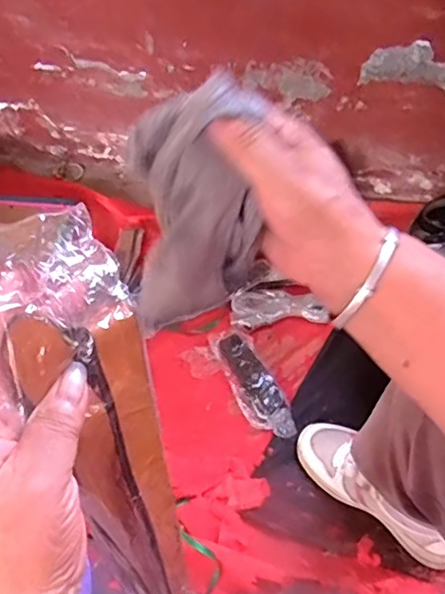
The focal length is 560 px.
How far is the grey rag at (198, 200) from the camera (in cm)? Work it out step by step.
Opposite edges: (213, 73), (203, 312)
Real size ≈ 13.9 cm
Apparent size = √((213 - 203)² + (312 - 73)²) = 239 px
Depth = focal length · real size / apparent size = 560 · 13.9 / 239 = 32.6 cm
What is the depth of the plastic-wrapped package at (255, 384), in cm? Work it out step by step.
Opposite edges: (224, 334), (287, 438)
Real size ≈ 19.0 cm
Apparent size = √((287 - 224)² + (438 - 334)²) = 122 px
Depth = focal length · real size / apparent size = 560 · 19.0 / 122 = 87.2 cm
